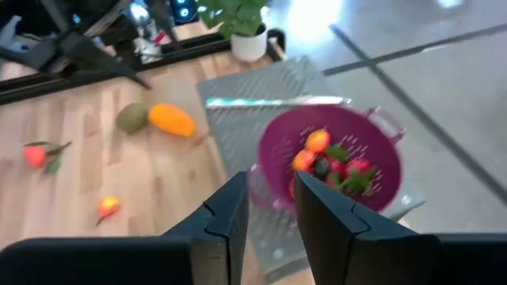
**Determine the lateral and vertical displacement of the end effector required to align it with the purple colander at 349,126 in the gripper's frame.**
right: 11.0 cm; down: 3.9 cm

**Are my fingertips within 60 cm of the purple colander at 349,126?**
yes

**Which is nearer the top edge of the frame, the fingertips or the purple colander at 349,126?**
the purple colander at 349,126

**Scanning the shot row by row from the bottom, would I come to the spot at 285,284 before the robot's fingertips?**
yes

